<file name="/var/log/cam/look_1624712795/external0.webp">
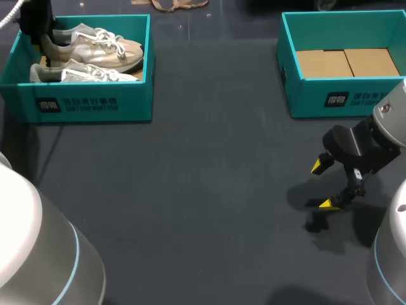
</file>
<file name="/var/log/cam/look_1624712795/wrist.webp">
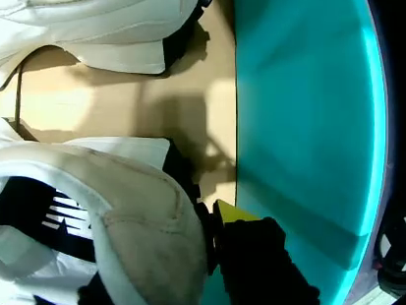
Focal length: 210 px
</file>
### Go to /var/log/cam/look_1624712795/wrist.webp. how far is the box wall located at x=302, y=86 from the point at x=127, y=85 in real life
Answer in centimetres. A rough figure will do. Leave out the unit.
13

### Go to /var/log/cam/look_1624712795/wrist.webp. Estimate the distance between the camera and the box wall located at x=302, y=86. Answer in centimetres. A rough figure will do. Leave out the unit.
9

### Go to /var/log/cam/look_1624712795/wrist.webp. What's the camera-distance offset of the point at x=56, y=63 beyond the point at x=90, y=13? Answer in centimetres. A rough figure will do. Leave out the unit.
7

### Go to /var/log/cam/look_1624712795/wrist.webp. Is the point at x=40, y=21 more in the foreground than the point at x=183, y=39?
yes

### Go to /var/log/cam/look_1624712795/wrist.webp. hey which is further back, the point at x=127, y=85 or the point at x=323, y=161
point at x=127, y=85

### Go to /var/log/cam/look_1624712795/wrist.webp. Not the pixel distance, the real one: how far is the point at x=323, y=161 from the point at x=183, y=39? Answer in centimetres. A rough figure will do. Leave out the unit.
13

